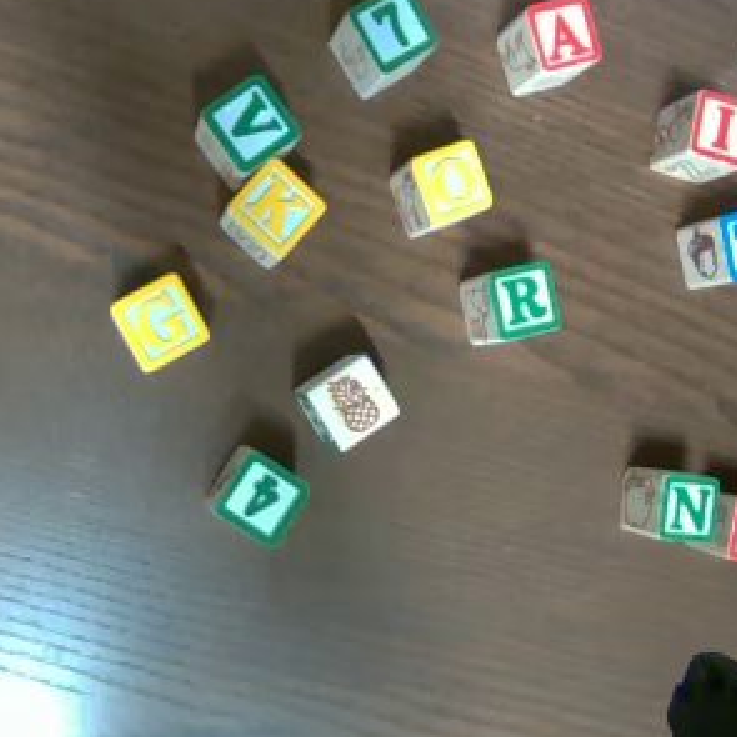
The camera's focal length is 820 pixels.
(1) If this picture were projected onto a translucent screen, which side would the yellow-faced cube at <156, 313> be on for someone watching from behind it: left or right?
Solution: Right
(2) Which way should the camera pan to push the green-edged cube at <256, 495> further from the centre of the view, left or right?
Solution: Right
